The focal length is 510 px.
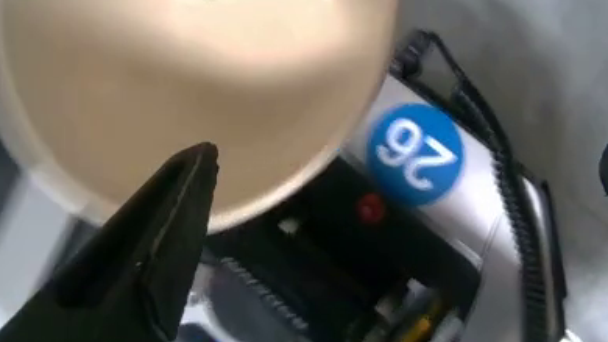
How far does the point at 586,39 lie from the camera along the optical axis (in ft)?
1.999

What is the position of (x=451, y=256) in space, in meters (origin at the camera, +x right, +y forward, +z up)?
(0.148, 0.501, -0.086)

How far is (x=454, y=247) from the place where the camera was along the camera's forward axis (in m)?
0.496

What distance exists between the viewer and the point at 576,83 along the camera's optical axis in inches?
24.57

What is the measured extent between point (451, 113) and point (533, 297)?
193mm

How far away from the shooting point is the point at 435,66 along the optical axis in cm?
51.1

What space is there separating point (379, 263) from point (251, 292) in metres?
0.227

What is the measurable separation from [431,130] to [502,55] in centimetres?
25.5

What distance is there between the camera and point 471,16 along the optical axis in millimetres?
669

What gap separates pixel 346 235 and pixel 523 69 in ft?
1.094

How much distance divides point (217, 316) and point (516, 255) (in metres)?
0.281

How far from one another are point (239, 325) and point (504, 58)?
0.508m

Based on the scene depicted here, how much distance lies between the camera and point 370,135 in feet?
1.673

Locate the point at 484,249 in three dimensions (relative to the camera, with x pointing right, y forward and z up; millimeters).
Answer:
(175, 480, -76)

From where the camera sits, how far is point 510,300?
1.562ft

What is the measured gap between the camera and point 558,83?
0.633 m

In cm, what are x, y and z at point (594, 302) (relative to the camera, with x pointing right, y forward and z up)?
(40.0, 65.8, -18.1)

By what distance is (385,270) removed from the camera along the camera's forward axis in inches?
21.77
